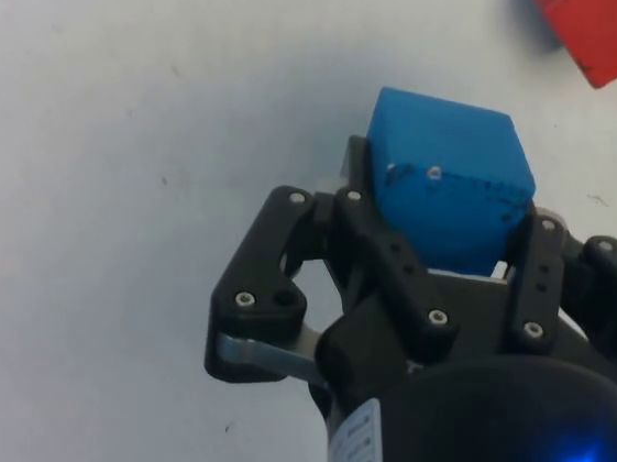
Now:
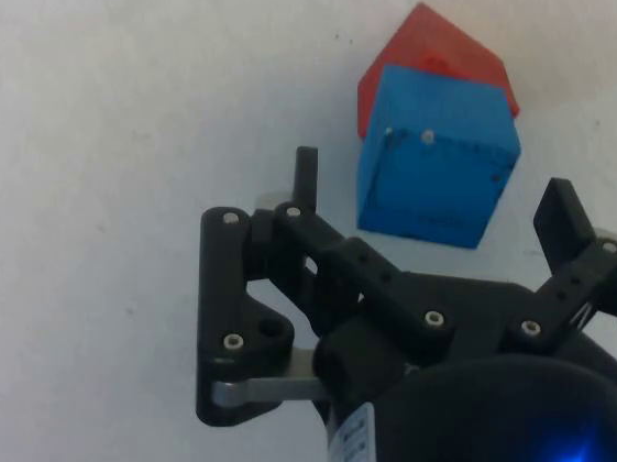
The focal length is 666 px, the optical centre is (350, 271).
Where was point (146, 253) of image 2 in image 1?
[214, 113]
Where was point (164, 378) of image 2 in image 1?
[168, 268]
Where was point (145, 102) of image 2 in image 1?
out of view
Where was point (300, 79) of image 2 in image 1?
out of view
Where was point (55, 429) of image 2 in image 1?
[13, 310]
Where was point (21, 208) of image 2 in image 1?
[91, 23]
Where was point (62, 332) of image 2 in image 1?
[73, 190]
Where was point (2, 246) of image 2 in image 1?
[48, 66]
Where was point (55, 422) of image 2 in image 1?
[16, 301]
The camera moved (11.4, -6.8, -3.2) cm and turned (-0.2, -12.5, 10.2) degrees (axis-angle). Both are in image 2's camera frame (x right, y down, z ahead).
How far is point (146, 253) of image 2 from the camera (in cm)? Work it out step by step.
Match in image 1: (214, 113)
Lens distortion: small
Without the rotation = (214, 113) rotated by (0.2, 12.5, -10.2) degrees = (335, 128)
Disparity in x = 335 - 146 = 189 px
Pixels from centre = 335 - 350 = -15 px
Depth = (focal length * move right - pixels from centre * move ahead) / disparity = (666 * 11.4 - (-15) * (-3.2)) / 189 = (7592.4 - 48) / 189 = 7544.4 / 189 = 39.9 cm
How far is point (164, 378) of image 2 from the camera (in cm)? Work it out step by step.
Match in image 1: (168, 268)
Lens distortion: small
Without the rotation = (168, 268) rotated by (0.2, 12.5, -10.2) degrees = (319, 284)
Disparity in x = 319 - 164 = 155 px
Pixels from centre = 319 - 350 = -31 px
Depth = (focal length * move right - pixels from centre * move ahead) / disparity = (666 * 11.4 - (-31) * (-3.2)) / 155 = (7592.4 - 99.2) / 155 = 7493.2 / 155 = 48.3 cm
